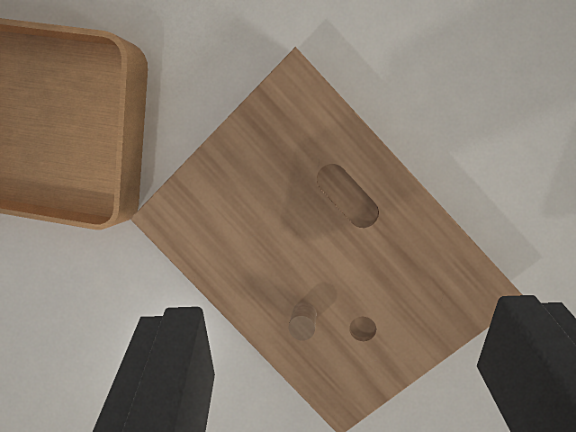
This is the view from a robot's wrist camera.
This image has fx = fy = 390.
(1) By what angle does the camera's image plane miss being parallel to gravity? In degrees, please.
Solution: ~78°.
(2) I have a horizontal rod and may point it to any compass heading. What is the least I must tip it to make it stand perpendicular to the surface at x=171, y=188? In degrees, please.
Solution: ~90°.
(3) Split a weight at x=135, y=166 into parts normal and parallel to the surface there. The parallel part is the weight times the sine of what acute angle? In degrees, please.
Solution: ~90°.
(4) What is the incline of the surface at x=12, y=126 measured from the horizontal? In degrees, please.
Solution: ~0°.
